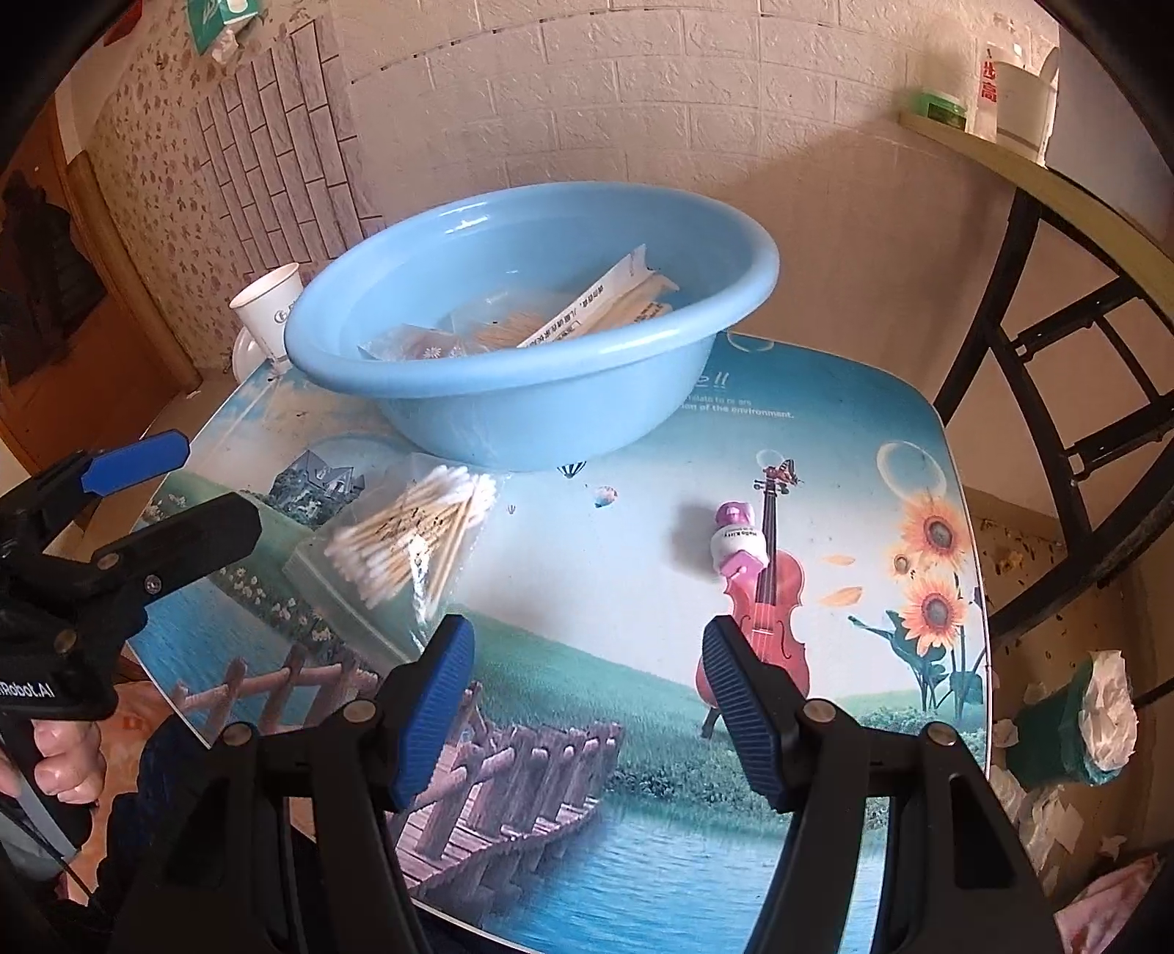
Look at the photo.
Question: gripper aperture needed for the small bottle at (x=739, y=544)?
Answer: 22 millimeters.

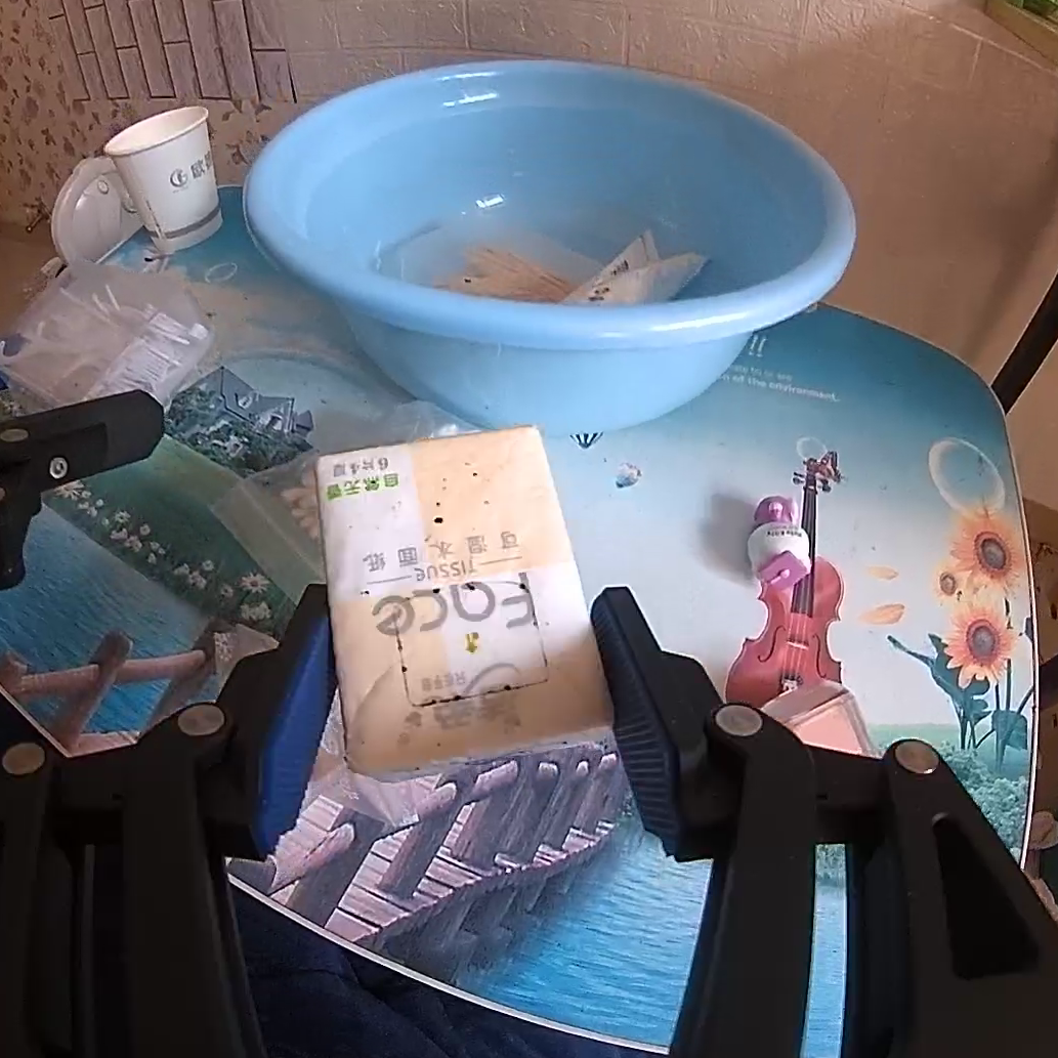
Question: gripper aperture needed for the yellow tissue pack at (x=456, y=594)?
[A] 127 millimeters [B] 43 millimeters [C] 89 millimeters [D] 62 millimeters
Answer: [B] 43 millimeters

